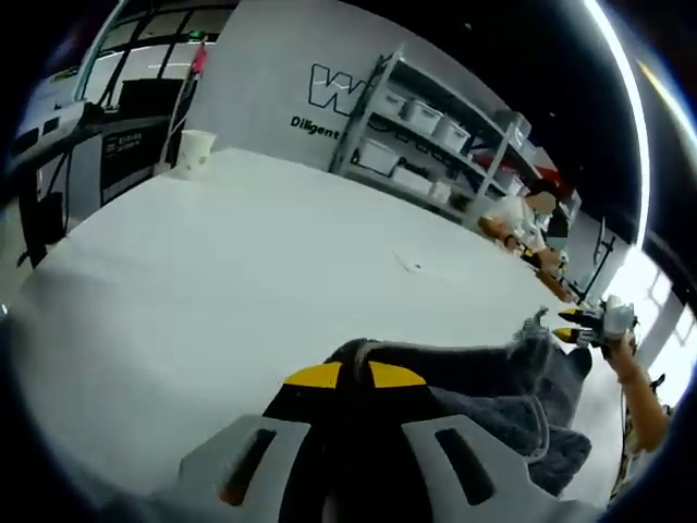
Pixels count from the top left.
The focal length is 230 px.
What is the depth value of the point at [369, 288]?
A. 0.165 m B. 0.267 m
B
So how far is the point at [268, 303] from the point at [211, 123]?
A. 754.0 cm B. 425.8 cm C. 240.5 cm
C
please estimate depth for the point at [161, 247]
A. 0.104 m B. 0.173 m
B
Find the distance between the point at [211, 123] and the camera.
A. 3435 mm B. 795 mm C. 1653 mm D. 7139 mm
C
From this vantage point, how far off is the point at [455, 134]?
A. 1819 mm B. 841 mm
A
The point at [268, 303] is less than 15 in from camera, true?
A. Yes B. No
A
